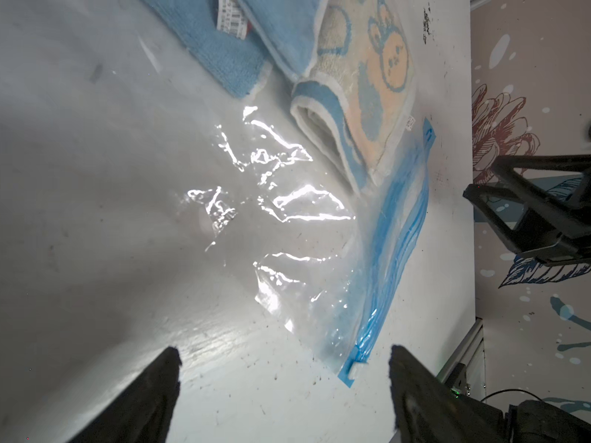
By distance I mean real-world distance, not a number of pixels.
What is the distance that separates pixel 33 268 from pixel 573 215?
328mm

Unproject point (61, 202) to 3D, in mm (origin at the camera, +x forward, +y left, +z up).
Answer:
(86, 86, 7)

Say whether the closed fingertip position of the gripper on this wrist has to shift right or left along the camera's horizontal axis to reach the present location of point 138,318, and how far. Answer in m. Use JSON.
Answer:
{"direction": "left", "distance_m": 0.063}

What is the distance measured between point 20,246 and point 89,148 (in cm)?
3.9

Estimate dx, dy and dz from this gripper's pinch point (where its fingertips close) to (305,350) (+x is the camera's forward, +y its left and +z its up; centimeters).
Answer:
(8.5, -1.2, -3.8)

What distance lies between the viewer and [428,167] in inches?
14.48

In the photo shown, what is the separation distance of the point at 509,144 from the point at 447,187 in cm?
28.0

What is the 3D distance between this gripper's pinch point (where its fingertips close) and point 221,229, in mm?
68

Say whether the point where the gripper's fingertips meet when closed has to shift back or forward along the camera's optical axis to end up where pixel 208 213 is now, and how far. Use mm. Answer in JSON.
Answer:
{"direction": "forward", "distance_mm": 31}

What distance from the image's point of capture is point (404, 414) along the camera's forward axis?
8.8cm

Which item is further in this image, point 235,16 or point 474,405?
point 474,405

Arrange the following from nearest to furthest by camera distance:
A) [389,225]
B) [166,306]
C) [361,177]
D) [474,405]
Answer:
[166,306], [361,177], [389,225], [474,405]

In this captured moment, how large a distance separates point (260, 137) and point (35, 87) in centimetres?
9.9

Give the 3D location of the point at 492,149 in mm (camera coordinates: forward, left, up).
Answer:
(600, -457, 158)

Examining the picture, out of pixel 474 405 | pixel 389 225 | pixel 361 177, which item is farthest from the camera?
pixel 474 405

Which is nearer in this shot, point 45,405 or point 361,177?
point 45,405

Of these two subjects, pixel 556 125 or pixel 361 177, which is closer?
pixel 361 177

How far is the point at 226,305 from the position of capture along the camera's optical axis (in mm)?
136

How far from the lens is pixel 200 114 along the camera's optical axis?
0.404ft

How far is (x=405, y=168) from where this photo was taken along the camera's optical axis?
0.305 meters

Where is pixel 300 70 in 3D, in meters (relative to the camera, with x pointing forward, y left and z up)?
(0.133, -0.003, 0.077)

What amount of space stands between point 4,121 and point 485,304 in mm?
803

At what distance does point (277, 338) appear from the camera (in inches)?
6.40

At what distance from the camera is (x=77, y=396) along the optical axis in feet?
0.298

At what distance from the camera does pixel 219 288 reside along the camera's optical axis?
13.3 centimetres

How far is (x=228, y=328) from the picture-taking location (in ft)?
0.449

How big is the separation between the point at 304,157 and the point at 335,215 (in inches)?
2.10
